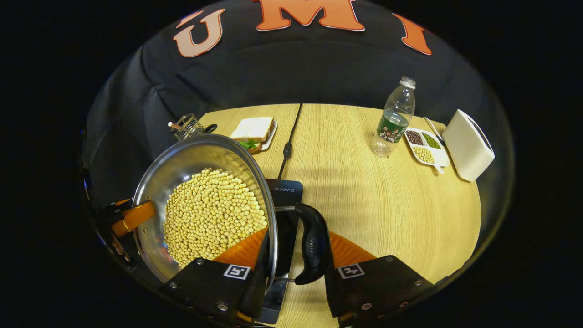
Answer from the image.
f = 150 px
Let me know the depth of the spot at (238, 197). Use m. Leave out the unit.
0.185
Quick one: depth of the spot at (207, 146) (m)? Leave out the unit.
0.174
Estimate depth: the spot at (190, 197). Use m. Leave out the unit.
0.192
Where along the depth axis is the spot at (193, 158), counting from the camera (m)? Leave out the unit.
0.192
